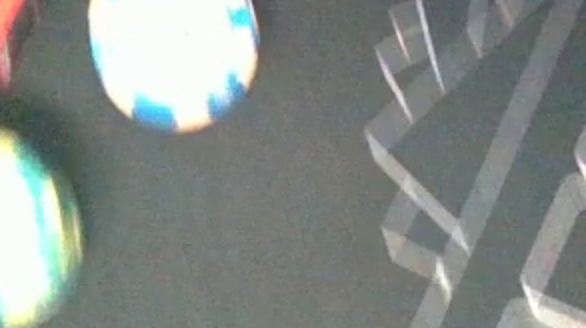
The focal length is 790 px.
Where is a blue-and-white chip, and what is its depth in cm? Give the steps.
Position in the image: (169, 13)
Edges: (93, 47), (255, 20)
Apparent span = sqrt((255 - 93)^2 + (47 - 20)^2) = 164 px
Real span: about 4.0 cm
Depth = focal length * real span / apparent span = 790 * 4.0 / 164 = 19.3 cm
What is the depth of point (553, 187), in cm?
20.0
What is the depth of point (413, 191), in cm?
20.0
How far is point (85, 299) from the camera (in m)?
0.201
